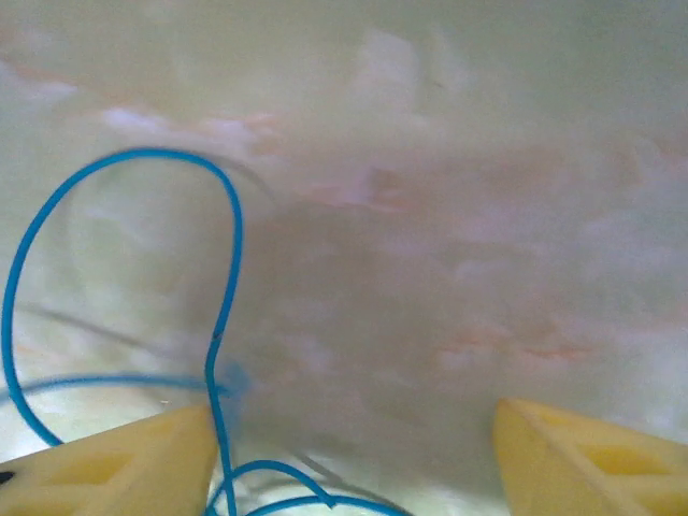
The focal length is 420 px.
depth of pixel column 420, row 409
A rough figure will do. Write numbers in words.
Ten centimetres.
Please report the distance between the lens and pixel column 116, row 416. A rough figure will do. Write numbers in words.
Ten centimetres.
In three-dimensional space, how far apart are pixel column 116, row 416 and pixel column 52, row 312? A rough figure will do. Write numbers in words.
Three centimetres.
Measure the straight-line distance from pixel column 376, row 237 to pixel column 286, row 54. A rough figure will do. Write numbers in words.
Four centimetres.
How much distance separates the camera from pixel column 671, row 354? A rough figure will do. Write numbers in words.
Nine centimetres.
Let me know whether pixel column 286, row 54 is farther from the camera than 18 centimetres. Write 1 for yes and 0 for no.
0
